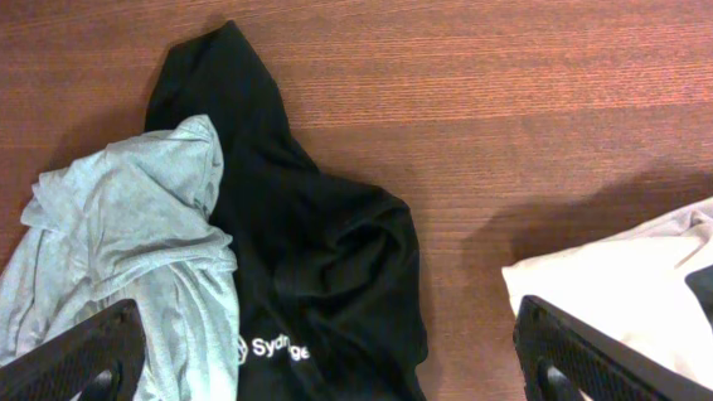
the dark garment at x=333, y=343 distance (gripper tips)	214 mm
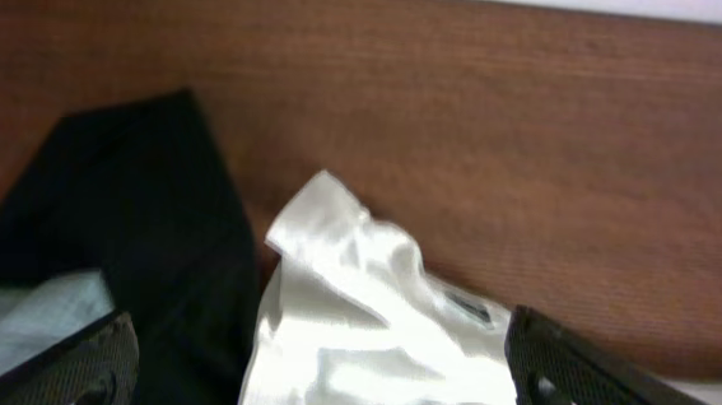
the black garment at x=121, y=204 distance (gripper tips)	103 mm
